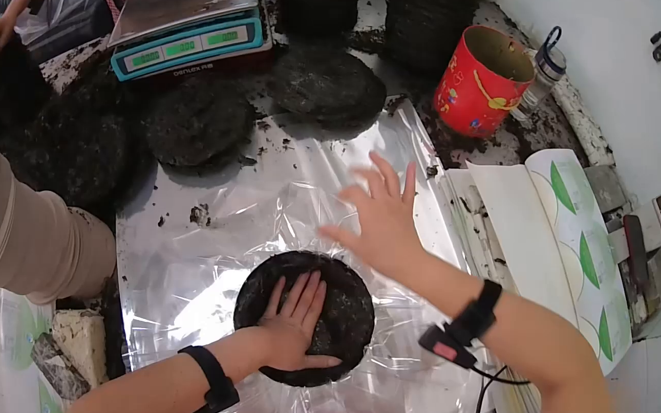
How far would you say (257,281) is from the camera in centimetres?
37.5

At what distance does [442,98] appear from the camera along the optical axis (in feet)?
1.993

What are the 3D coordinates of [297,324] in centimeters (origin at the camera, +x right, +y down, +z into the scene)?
(-4.4, 16.0, 40.2)

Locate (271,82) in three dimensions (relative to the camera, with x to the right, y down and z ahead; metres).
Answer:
(-0.115, -0.245, 0.579)

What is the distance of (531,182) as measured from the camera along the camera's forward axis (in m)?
0.571

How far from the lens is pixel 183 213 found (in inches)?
19.93

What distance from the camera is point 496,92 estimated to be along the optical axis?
1.600ft

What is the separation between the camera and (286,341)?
357 millimetres

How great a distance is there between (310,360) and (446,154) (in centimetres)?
46.0

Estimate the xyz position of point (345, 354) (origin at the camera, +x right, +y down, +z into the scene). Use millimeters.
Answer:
(21, 193, 377)

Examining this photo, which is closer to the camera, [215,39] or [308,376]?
[308,376]

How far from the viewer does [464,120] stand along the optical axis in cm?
58.6

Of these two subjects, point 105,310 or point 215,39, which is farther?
point 215,39

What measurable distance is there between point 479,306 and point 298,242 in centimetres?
23.7

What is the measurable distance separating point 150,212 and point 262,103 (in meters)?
0.316

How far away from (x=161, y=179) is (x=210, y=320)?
0.308 metres

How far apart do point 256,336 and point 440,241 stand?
348 mm

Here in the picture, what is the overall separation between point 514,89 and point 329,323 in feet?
1.652

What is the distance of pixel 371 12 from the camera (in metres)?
0.787

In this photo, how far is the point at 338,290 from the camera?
1.402 feet

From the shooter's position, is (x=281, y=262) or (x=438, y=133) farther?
(x=438, y=133)

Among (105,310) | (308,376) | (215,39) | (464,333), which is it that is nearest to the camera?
(464,333)

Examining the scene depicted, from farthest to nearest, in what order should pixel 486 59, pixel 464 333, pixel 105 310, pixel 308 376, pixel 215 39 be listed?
pixel 486 59
pixel 215 39
pixel 105 310
pixel 308 376
pixel 464 333
